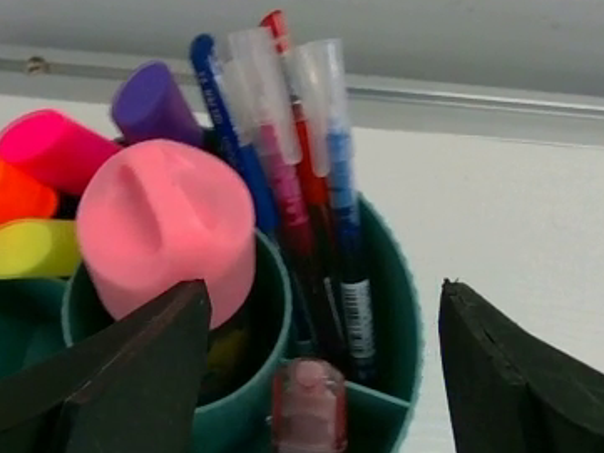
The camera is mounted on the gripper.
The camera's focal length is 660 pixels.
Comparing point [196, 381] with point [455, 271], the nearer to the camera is point [196, 381].
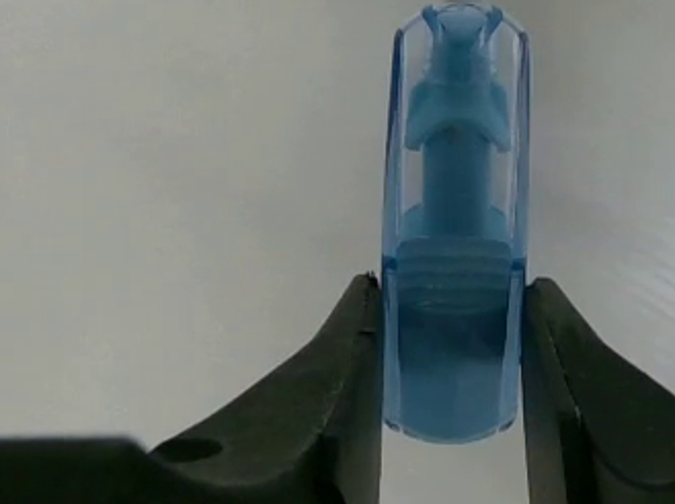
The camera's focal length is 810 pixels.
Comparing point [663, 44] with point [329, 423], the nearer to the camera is point [329, 423].
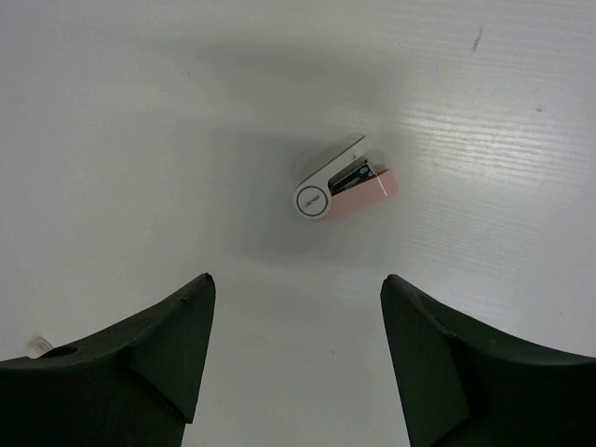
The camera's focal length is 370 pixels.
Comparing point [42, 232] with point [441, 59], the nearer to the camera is point [441, 59].
